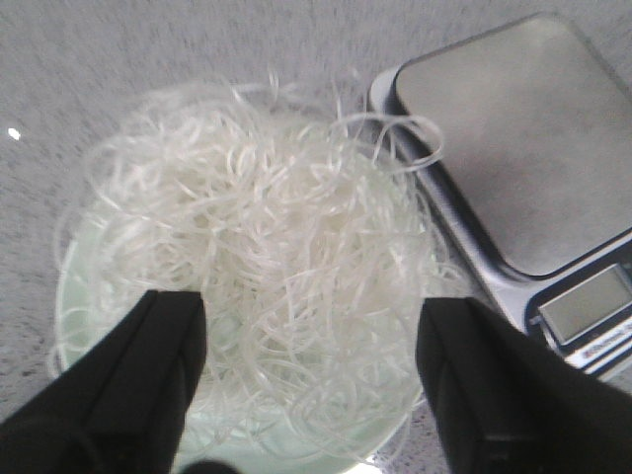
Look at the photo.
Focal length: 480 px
Prompt: the spot at pixel 39,33 or the spot at pixel 499,333 nearer to camera
Response: the spot at pixel 499,333

Prompt: is the spot at pixel 189,311 behind the spot at pixel 330,96 depth-wise
Write 1 for yes and 0 for no.
Response: 0

Prompt: Which is closer to the camera if you compare the spot at pixel 261,99 and the spot at pixel 242,383?
Response: the spot at pixel 242,383

Prompt: Give me the range from the camera to the spot at pixel 611,190.
Response: 0.272 m

Prompt: From the spot at pixel 330,96, how far is the spot at pixel 242,383?
Response: 0.183 m

